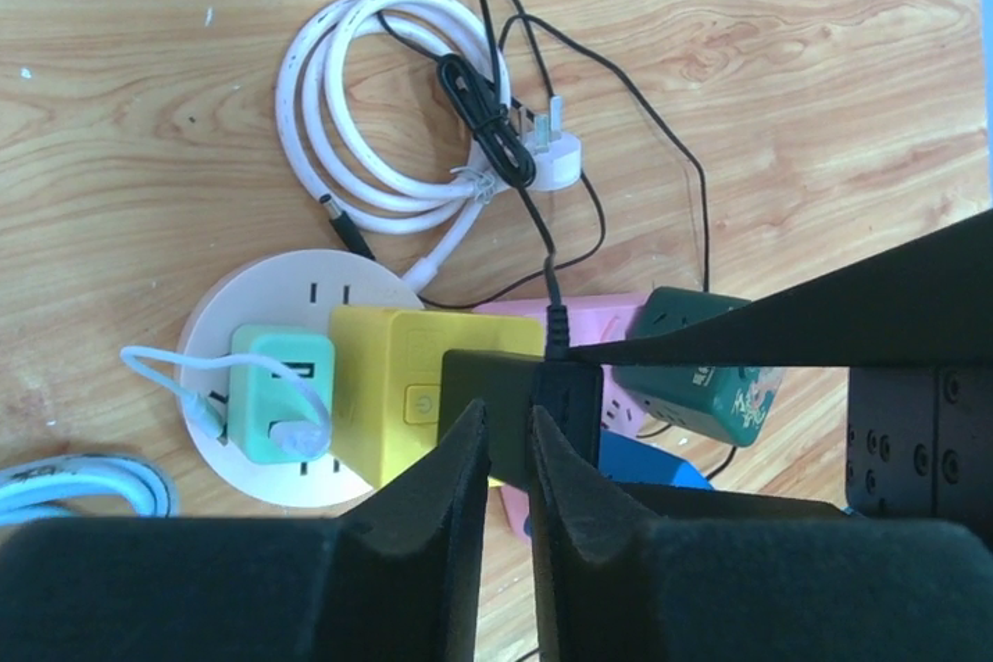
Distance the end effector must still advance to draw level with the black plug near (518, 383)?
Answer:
0.9 centimetres ahead.
